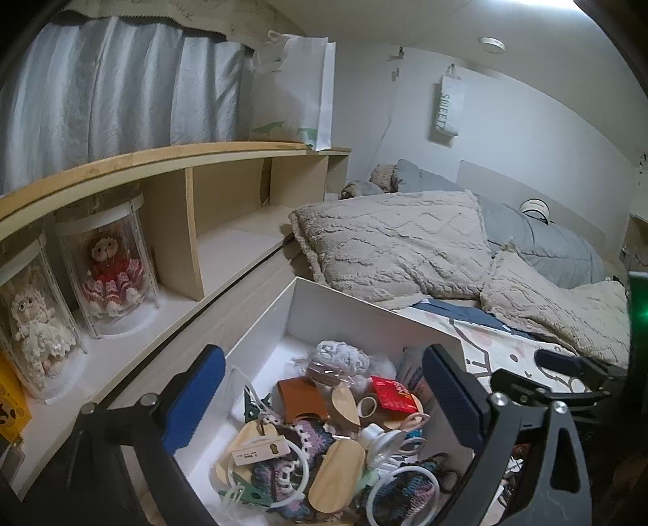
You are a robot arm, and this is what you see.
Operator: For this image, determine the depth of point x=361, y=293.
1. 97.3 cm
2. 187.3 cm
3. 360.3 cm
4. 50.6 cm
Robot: 4.
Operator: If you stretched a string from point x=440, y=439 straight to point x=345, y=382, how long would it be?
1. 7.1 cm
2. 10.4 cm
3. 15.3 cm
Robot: 3.
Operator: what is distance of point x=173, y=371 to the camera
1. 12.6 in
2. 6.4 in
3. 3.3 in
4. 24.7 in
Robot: 1.
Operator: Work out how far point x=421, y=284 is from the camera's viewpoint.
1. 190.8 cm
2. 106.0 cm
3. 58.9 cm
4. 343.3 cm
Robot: 3.
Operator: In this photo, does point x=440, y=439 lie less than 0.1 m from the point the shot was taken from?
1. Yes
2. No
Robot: 2.
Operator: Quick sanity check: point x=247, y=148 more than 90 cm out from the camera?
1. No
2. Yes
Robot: 1.
